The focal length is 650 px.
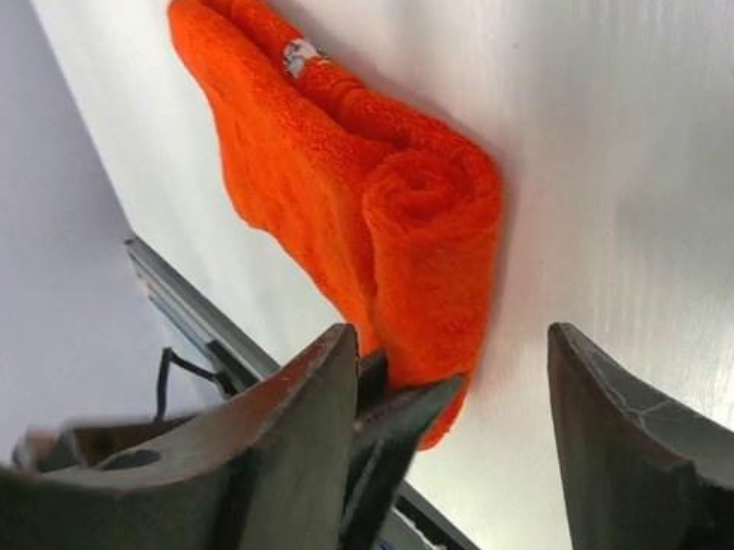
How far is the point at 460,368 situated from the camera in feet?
0.73

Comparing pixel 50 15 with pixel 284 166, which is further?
pixel 50 15

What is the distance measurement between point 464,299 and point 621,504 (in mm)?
123

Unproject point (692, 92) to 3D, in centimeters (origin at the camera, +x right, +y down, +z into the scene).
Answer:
(6.6, -3.7, 12.4)

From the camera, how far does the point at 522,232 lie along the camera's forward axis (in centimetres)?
19.0

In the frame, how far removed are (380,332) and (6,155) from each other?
57.9 cm

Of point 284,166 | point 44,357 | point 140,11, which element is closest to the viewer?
point 284,166

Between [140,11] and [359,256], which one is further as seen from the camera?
[140,11]

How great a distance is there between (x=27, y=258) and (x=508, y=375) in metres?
0.63

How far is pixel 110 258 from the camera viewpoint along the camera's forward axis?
30.33 inches

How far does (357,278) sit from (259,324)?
23.6cm

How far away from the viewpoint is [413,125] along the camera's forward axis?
196 millimetres

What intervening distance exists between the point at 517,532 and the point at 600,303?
0.16m

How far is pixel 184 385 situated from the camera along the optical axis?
2.802 feet

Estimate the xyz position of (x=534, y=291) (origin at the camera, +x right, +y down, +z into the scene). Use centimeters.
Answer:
(5.2, 0.5, 19.7)

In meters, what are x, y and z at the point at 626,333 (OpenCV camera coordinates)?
(0.072, 0.016, 0.173)

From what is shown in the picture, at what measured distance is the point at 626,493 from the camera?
0.08 meters

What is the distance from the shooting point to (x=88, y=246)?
75.1 cm

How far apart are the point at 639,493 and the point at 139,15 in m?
0.38

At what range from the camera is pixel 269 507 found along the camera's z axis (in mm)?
80

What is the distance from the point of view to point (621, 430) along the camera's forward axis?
82 millimetres

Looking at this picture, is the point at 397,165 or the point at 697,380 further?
the point at 397,165

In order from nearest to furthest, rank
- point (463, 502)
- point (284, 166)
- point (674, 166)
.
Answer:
point (674, 166) < point (284, 166) < point (463, 502)
